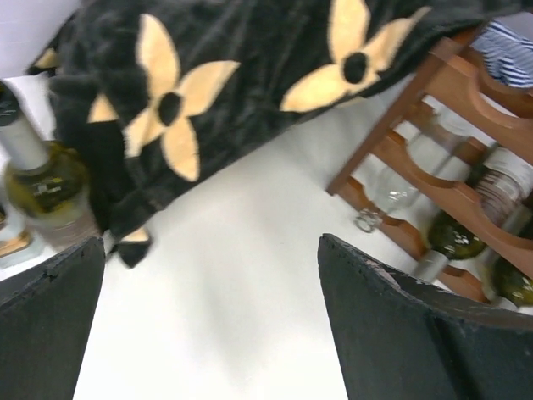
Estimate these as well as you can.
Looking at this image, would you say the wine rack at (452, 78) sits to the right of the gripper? yes
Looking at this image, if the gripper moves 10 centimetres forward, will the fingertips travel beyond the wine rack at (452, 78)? no
